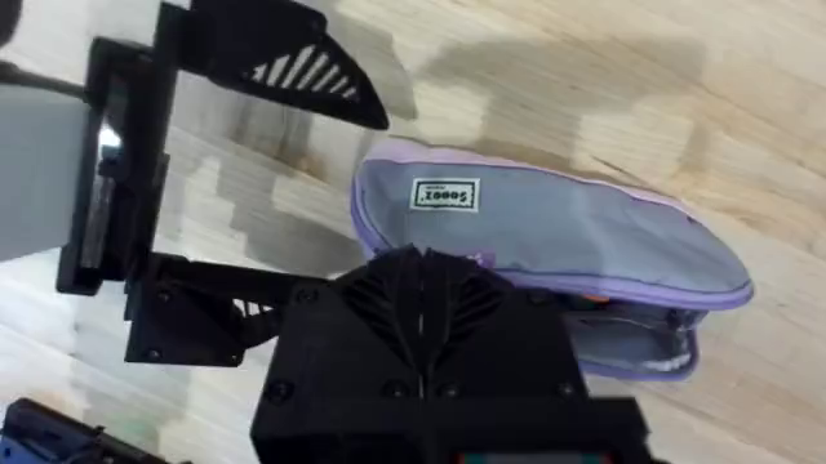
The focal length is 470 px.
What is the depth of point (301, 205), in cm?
34.0
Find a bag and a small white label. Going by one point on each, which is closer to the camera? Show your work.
Bag: at (598, 240), depth ~ 23.9 cm
Small white label: at (440, 193), depth ~ 27.3 cm
Depths: 23.9 < 27.3
Closer: bag
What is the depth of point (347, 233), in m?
0.34
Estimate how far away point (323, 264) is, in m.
0.35
